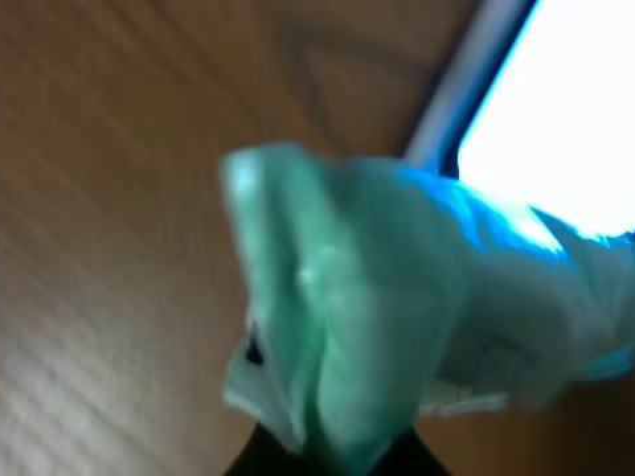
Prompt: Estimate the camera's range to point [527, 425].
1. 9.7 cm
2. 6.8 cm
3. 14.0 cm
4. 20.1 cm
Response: 4

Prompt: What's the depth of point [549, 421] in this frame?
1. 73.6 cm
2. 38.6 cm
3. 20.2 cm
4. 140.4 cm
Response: 3

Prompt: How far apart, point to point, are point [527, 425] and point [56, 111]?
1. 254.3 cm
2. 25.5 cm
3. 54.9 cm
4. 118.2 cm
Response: 2

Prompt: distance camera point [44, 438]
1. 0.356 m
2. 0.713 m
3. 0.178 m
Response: 3

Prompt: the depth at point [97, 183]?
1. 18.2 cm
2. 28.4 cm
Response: 1

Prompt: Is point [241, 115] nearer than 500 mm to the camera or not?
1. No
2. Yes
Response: 2

